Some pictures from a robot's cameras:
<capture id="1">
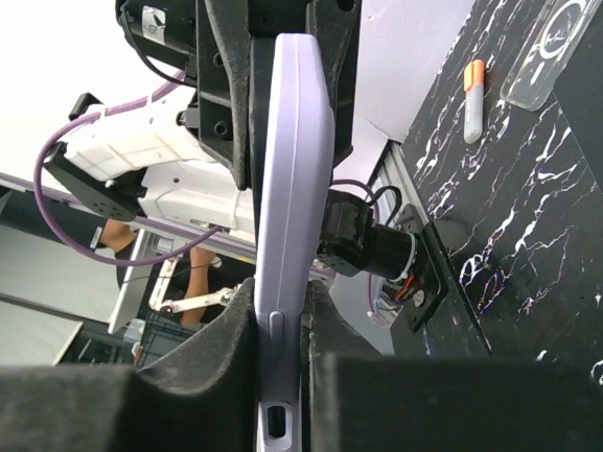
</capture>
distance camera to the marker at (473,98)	20.6 inches
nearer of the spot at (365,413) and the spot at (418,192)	the spot at (365,413)
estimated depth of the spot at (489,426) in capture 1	1.2 inches
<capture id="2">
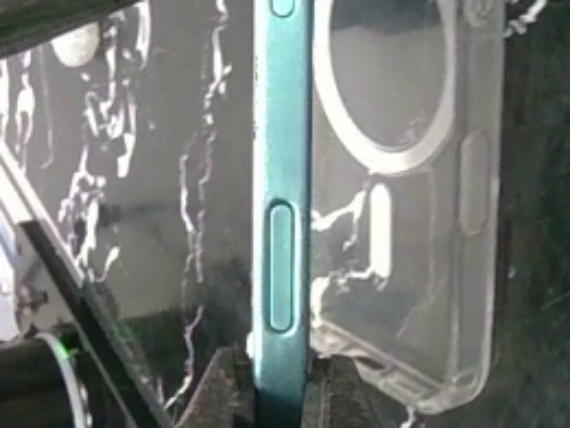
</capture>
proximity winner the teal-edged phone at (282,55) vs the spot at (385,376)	the teal-edged phone at (282,55)
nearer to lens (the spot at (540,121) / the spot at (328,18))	the spot at (540,121)
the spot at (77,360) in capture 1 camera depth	114.3 inches
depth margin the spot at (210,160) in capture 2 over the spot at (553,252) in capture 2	4.7 inches
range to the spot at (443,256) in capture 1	19.5 inches
